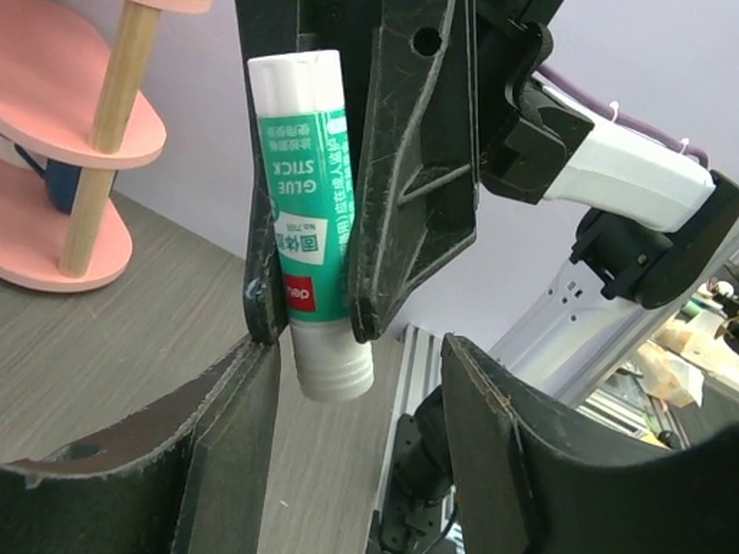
<question>What is the fingertip distance to the small tube at (299, 91)?
(1) 6.7 cm
(2) 13.1 cm
(3) 26.0 cm
(4) 3.4 cm</question>
<answer>1</answer>
